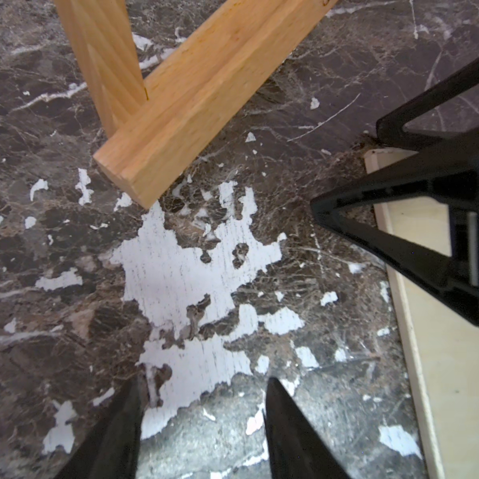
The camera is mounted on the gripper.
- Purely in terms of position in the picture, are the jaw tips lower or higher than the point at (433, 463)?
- higher
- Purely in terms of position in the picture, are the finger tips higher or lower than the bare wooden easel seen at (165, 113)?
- lower
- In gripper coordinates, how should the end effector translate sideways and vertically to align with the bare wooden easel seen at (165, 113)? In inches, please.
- 0.6 inches left / 3.2 inches up
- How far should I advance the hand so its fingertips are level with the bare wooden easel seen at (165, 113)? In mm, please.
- 58 millimeters
